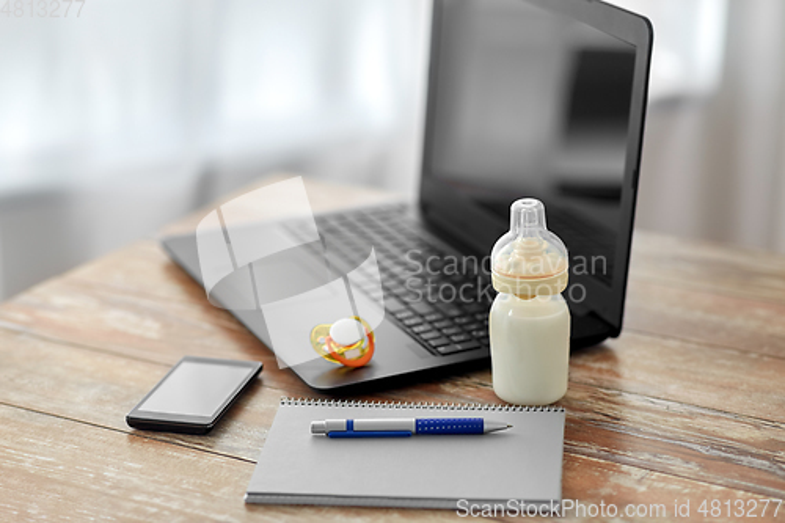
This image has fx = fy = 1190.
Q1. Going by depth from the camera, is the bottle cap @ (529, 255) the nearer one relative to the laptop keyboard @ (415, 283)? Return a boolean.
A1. True

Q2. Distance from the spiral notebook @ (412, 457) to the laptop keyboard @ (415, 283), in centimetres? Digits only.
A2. 28.6

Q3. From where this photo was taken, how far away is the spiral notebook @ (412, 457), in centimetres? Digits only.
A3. 81.2

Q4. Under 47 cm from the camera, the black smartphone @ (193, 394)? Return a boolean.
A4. False

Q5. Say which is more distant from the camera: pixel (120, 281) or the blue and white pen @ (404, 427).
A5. pixel (120, 281)

